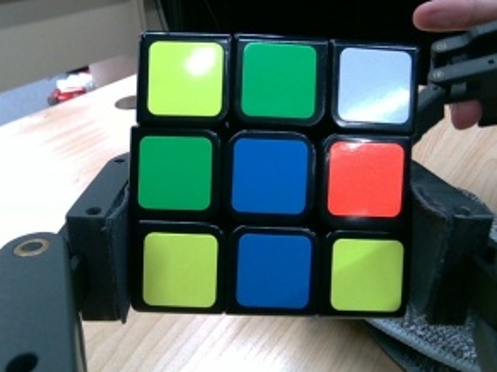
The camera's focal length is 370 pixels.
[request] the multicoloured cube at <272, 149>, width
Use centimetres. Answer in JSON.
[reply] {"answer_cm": 6.1}
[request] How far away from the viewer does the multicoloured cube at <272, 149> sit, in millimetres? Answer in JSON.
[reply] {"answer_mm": 82}
